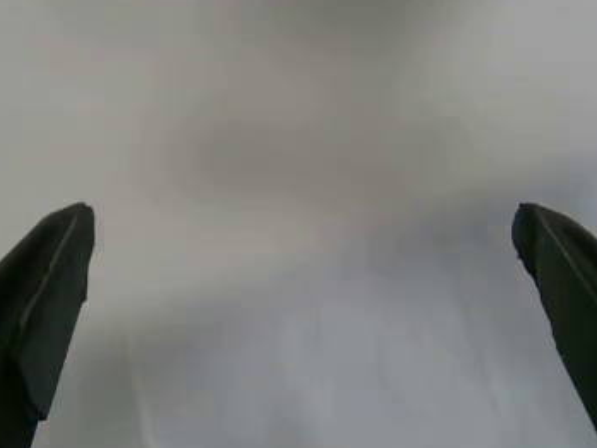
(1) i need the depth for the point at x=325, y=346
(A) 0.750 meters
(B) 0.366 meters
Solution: A
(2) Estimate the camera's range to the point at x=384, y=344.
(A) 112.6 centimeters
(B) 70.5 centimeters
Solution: B
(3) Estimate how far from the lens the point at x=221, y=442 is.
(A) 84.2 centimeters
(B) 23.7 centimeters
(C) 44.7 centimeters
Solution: A
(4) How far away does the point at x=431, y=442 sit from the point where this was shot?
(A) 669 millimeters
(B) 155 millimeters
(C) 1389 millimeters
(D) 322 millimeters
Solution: A
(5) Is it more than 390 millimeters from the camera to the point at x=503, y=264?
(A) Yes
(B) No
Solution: A
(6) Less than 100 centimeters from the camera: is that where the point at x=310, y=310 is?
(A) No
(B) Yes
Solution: B
